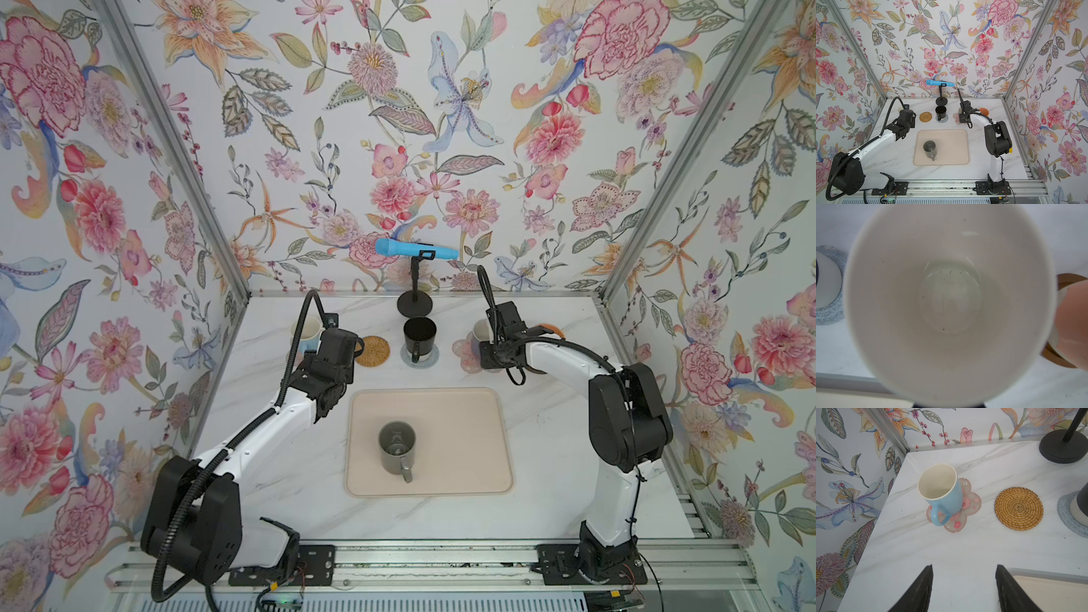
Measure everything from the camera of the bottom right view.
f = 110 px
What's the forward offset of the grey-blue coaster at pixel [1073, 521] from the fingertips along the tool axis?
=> Measured along the approach axis, the fingertips are short of the grey-blue coaster at pixel [1073, 521] by 13.7 centimetres.
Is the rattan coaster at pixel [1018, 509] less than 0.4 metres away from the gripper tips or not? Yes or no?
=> yes
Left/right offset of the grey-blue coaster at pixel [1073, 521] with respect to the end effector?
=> Seen from the wrist camera, the grey-blue coaster at pixel [1073, 521] is offset from the fingertips by 22.9 centimetres to the right.
